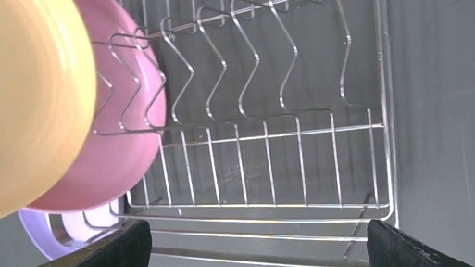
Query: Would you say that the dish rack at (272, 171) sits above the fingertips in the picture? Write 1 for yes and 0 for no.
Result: 1.
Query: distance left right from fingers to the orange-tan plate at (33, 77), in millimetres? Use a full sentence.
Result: Centering the tool tip on the orange-tan plate at (33, 77) calls for a sideways translation of 164 millimetres to the left.
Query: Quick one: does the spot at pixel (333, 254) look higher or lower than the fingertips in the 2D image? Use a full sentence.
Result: The spot at pixel (333, 254) is lower in the 2D image.
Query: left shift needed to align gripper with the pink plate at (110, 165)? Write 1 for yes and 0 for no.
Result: 1
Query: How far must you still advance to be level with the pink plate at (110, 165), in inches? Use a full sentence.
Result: Along the tool axis, the pink plate at (110, 165) sits beyond the tool tip by 5.6 inches.
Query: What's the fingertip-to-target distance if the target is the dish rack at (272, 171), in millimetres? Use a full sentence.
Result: The distance from the fingertips to the dish rack at (272, 171) is 202 millimetres.
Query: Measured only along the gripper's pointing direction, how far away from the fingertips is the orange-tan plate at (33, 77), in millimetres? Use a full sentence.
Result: Counting only the direction the gripper points, the orange-tan plate at (33, 77) is ahead of the jaw tips by 141 millimetres.
